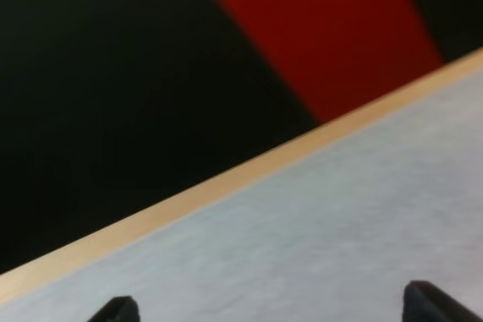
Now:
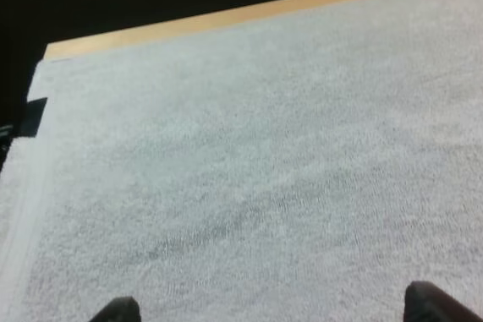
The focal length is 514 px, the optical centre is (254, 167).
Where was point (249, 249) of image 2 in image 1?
out of view
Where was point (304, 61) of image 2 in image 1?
[237, 276]
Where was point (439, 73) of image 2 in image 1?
[374, 269]
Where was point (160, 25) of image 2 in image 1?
[71, 249]
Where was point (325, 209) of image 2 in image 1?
out of view
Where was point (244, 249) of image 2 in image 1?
out of view
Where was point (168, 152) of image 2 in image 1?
out of view
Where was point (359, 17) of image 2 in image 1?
[277, 201]
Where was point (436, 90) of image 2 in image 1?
[379, 296]
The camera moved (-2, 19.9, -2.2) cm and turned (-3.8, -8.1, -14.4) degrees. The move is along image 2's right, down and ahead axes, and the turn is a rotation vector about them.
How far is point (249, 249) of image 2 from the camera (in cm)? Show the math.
Match in image 1: out of view, so can't triangulate
Depth by eye ~ 39.5 cm
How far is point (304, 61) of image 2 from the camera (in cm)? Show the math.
Match in image 1: (237, 276)
Lens distortion: small
Without the rotation = (237, 276) rotated by (3.8, 8.1, 14.4) degrees = (287, 243)
Disparity in y = 243 - 61 = 182 px
Pixels from centre = 243 - 167 = 76 px
Depth = (focal length * move down - pixels from centre * move ahead) / disparity = (514 * 19.9 - 76 * (-2.2)) / 182 = (10228.6 - (-167.2)) / 182 = 10395.8 / 182 = 57.1 cm
